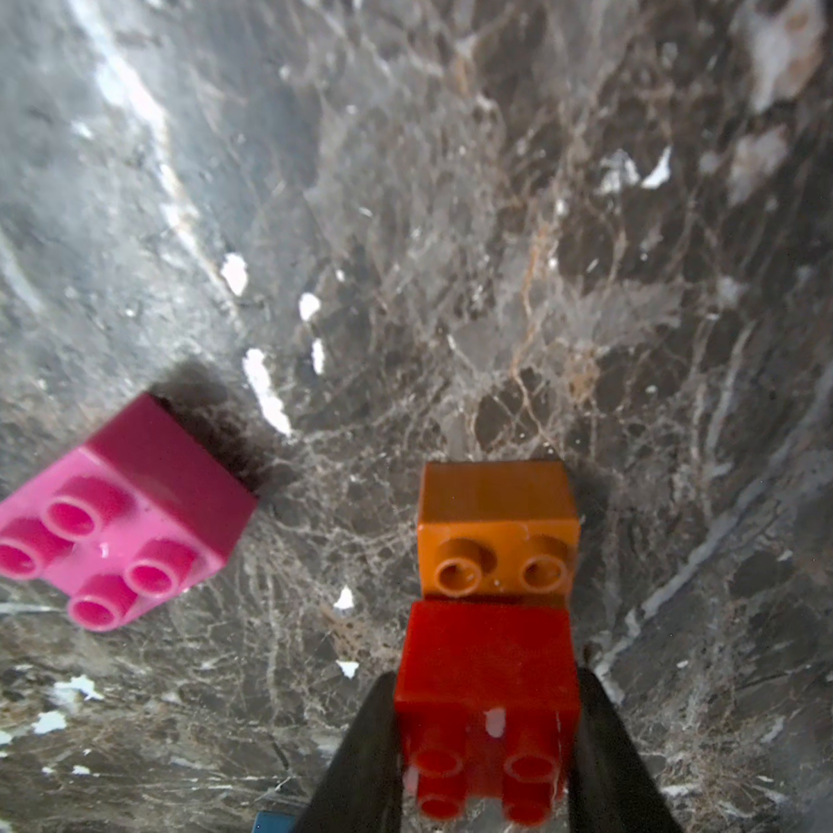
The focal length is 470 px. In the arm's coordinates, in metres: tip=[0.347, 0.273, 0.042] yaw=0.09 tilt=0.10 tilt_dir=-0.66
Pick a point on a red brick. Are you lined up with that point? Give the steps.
Red brick: at (489, 711)
Going straight down, the gripper lands at: (480, 694)
Offset right in the image ≈ 0.001 m
Offset up in the image ≈ 0.013 m (measured in the arm's xy plane; from this camera angle, the point appears below the landing spot)
Image right, in the arm's axes = (cos(yaw), sin(yaw)) = (cos(0.09), sin(0.09)) = (0.996, 0.090)
Image up, in the arm's axes = (-sin(yaw), cos(yaw)) = (-0.090, 0.996)
Move = offset right × image right + offset up × image up = 0.001 × (0.996, 0.090) + 0.013 × (-0.090, 0.996) = (0.000, 0.013) m
Target = tip + move = (0.347, 0.273) + (0.000, 0.013) = (0.347, 0.286) m
Length of the move = √(0.000² + 0.013²) = 0.013 m
Lined up (within 0.02 m)? 0.013 < 0.02, so yes
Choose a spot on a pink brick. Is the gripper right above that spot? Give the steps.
Pink brick: at (121, 512)
Going straight down, the gripper lands at: (480, 694)
Offset right in the image ≈ -0.064 m
Offset up in the image ≈ 0.036 m
Image right, in the arm's axes = (cos(yaw), sin(yaw)) = (cos(0.09), sin(0.09)) = (0.996, 0.090)
Image up, in the arm's axes = (-sin(yaw), cos(yaw)) = (-0.090, 0.996)
Move = offset right × image right + offset up × image up = -0.064 × (0.996, 0.090) + 0.036 × (-0.090, 0.996) = (-0.067, 0.030) m
Target = tip + move = (0.347, 0.273) + (-0.067, 0.030) = (0.280, 0.303) m
Length of the move = √((-0.067)² + 0.030²) = 0.073 m
Lined up (within 0.02 m)? 0.073 ≥ 0.02, so no
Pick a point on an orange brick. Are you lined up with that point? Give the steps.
Orange brick: at (498, 518)
Going straight down, the gripper lands at: (480, 694)
Offset right in the image ≈ 0.004 m
Offset up in the image ≈ 0.033 m
Image right, in the arm's axes = (cos(yaw), sin(yaw)) = (cos(0.09), sin(0.09)) = (0.996, 0.090)
Image up, in the arm's axes = (-sin(yaw), cos(yaw)) = (-0.090, 0.996)
Move = offset right × image right + offset up × image up = 0.004 × (0.996, 0.090) + 0.033 × (-0.090, 0.996) = (0.001, 0.033) m
Target = tip + move = (0.347, 0.273) + (0.001, 0.033) = (0.348, 0.306) m
Length of the move = √(0.001² + 0.033²) = 0.033 m
Lined up (within 0.02 m)? 0.033 ≥ 0.02, so no
